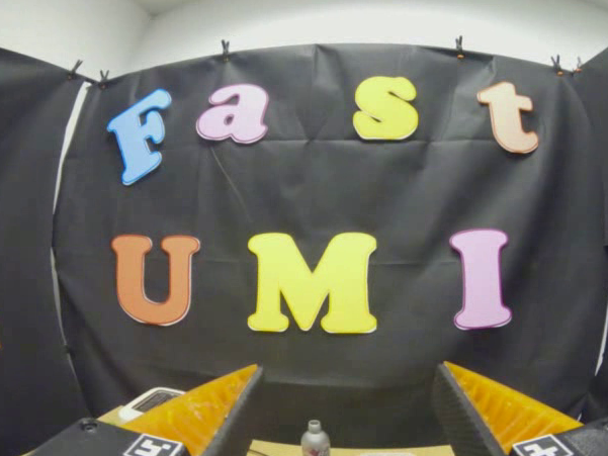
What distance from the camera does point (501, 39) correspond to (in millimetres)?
1003

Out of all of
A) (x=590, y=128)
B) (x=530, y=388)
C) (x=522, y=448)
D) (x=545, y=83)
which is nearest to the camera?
(x=522, y=448)

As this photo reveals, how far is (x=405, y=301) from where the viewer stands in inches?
32.20

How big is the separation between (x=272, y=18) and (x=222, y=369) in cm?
159.6

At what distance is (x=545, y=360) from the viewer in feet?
2.254

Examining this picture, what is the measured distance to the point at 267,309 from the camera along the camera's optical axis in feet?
2.897

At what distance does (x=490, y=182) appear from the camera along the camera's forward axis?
2.764 feet

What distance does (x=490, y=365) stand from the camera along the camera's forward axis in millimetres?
735

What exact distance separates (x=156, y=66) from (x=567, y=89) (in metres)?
1.650

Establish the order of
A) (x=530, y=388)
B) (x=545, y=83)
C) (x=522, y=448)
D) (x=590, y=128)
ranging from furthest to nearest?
(x=545, y=83)
(x=590, y=128)
(x=530, y=388)
(x=522, y=448)

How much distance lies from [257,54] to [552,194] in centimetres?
117.6

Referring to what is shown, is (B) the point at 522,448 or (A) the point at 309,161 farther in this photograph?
(A) the point at 309,161

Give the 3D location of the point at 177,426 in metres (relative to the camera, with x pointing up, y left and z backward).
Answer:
(-0.075, 0.046, -0.086)

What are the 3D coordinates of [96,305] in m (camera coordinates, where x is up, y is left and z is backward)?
(-0.290, 0.744, -0.956)

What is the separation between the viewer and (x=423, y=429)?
0.743 m

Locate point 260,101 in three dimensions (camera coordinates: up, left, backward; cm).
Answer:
(48.4, 15.7, -103.2)

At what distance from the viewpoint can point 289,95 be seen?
3.381ft

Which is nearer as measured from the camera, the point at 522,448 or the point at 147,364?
the point at 522,448

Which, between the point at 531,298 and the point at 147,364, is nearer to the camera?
the point at 531,298

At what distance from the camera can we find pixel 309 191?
94.2 centimetres

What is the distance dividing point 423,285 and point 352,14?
1.307 m

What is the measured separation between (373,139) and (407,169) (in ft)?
0.494

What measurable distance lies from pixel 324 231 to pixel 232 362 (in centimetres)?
51.2
